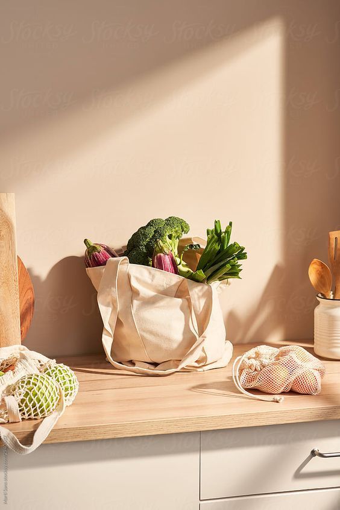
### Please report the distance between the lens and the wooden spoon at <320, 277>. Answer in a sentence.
The wooden spoon at <320, 277> lies at roughly 209 cm from the camera.

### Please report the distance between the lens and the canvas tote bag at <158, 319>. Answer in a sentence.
The canvas tote bag at <158, 319> lies at roughly 192 cm from the camera.

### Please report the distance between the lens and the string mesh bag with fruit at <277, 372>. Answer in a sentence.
The string mesh bag with fruit at <277, 372> lies at roughly 178 cm from the camera.

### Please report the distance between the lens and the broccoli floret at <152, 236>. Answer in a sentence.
The broccoli floret at <152, 236> lies at roughly 197 cm from the camera.

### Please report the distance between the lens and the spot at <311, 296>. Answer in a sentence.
The spot at <311, 296> lies at roughly 226 cm from the camera.

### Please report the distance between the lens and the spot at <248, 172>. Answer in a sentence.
The spot at <248, 172> lies at roughly 218 cm from the camera.

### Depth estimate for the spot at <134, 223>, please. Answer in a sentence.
The estimated depth of the spot at <134, 223> from the camera is 213 cm.

